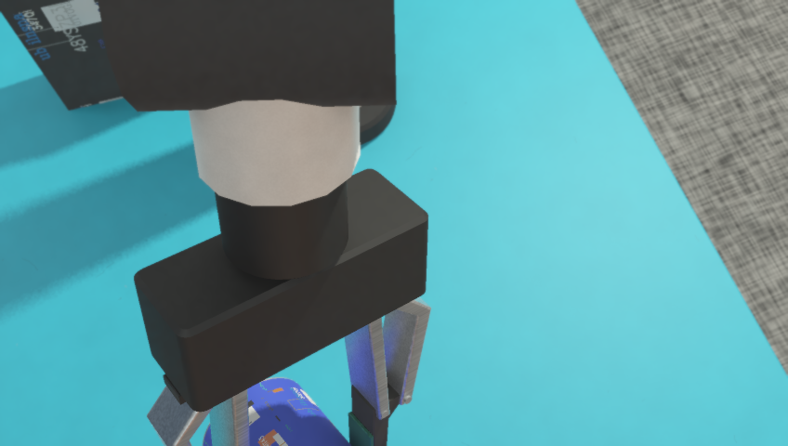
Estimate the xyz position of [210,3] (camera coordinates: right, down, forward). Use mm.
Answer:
(-54, -65, 285)

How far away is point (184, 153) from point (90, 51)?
0.132 metres

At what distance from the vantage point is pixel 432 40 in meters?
0.999

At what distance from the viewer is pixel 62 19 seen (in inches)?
33.10

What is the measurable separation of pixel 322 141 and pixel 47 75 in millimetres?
658

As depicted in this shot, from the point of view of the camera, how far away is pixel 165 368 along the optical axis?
1.305ft

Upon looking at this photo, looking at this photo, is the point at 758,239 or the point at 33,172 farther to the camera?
the point at 758,239

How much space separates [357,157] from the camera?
1.195ft

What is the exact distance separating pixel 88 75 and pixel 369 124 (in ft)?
0.896

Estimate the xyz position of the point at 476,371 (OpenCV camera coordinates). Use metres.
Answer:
(0.074, 0.134, 0.872)

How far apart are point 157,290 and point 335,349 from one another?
1.691 feet

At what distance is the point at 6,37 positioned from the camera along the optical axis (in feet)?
3.302

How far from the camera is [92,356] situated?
882mm

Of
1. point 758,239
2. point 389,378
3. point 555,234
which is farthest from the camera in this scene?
point 758,239

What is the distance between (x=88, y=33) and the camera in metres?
0.868

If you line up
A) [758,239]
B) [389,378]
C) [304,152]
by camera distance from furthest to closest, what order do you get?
[758,239]
[389,378]
[304,152]

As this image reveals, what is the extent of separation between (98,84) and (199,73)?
68.9 cm

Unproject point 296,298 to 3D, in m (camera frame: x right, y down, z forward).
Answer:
(-0.039, 0.030, 0.385)

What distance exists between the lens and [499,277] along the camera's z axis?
90.5cm

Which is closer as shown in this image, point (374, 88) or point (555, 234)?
point (374, 88)

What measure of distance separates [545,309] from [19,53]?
1.953ft

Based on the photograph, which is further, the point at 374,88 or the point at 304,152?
the point at 304,152

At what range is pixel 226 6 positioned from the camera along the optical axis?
0.286m
